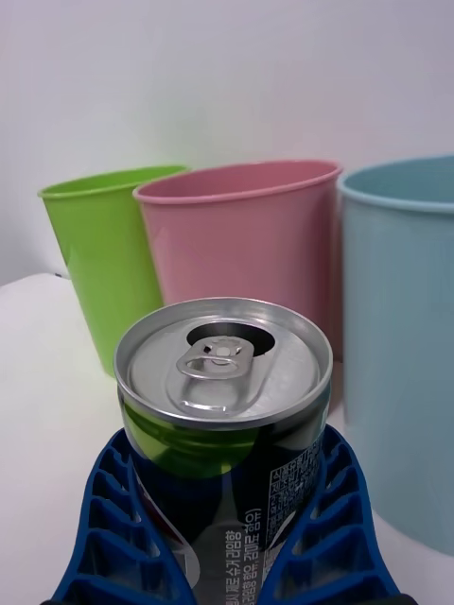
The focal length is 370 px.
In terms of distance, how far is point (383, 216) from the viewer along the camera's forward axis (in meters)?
0.17

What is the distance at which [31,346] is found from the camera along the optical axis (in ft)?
1.82

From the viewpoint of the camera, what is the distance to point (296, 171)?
335 millimetres

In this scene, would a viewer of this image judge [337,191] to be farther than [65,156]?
No

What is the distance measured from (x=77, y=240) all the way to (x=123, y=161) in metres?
0.20

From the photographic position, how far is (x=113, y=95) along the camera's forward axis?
46.8 cm

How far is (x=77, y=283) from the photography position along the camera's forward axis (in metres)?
0.40

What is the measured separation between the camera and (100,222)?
0.35m

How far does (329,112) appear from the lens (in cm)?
32.0

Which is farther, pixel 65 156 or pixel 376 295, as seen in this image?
pixel 65 156

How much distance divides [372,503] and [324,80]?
1.102ft

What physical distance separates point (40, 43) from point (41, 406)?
1.608 feet

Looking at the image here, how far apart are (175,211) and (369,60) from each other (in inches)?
7.87

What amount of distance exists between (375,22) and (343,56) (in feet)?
0.10

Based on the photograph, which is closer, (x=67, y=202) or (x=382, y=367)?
(x=382, y=367)

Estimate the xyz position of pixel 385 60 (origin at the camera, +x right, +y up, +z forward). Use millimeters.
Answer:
(123, 187, 279)

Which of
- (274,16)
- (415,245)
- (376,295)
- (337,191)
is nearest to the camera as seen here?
(415,245)

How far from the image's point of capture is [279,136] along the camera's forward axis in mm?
358

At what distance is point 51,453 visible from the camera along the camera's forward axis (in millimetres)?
355

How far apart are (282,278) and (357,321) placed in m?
0.06

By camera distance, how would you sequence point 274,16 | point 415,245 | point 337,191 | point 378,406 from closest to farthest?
point 415,245
point 378,406
point 337,191
point 274,16

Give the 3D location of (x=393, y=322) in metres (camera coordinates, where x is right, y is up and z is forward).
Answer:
(0.087, -0.009, 0.189)

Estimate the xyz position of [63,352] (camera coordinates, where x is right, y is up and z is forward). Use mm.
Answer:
(-226, -66, 527)
